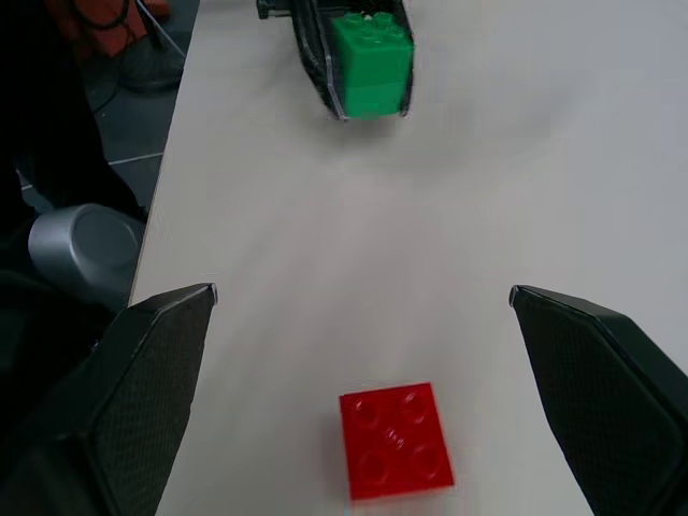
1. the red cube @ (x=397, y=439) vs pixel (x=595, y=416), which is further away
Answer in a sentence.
The red cube @ (x=397, y=439) is further.
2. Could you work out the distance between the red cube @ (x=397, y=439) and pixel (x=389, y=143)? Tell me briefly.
7.0 inches
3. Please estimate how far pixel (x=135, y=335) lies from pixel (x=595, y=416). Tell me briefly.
Straight line: 3.0 inches.
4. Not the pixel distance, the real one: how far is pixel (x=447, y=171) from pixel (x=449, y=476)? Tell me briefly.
Around 6.5 inches.
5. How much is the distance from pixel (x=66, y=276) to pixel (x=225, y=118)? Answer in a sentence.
It comes to 7.7 inches.
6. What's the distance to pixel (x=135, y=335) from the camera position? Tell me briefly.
Roughly 2.6 inches from the viewpoint.
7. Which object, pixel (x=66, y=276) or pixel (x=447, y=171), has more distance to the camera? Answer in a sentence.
That would be pixel (x=66, y=276).
